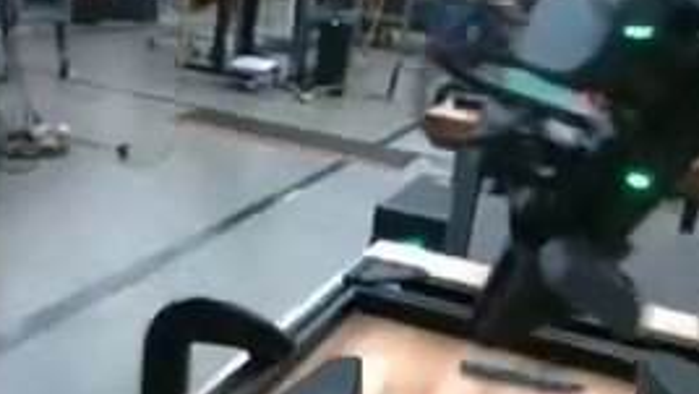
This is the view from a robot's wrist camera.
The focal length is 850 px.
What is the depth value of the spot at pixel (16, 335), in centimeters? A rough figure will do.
240 cm.
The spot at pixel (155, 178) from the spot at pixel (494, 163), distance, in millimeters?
3690 mm.
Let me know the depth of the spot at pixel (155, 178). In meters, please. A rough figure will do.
4.02 m.
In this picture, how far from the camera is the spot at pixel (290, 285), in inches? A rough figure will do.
117 in.
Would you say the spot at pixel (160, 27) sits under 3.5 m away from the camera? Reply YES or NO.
NO.
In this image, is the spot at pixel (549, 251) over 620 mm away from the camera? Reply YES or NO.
NO.
